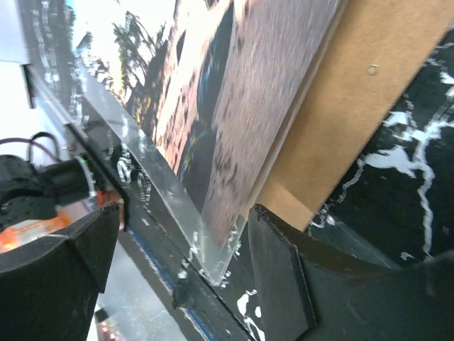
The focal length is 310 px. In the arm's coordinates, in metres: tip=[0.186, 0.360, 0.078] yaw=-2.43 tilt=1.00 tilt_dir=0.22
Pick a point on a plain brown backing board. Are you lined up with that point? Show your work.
Plain brown backing board: pixel (389, 32)
Spot straight below the gripper: (263, 176)
Gap right in the picture ≈ 0.050 m
Gap up in the picture ≈ 0.080 m
Picture right, in the arm's axes = (cos(yaw), sin(yaw)) = (cos(-2.43), sin(-2.43)) = (-0.757, -0.653)
Picture up, in the arm's axes = (-sin(yaw), cos(yaw)) = (0.653, -0.757)
Move = gap right × picture right + gap up × picture up = 0.050 × (-0.757, -0.653) + 0.080 × (0.653, -0.757) = (0.014, -0.093) m
Target = tip + move = (0.186, 0.360) + (0.014, -0.093) = (0.200, 0.267) m
Distance to move = √(0.014² + (-0.093)²) = 0.094 m
Lined up (within 0.02 m)? 0.094 ≥ 0.02, so no
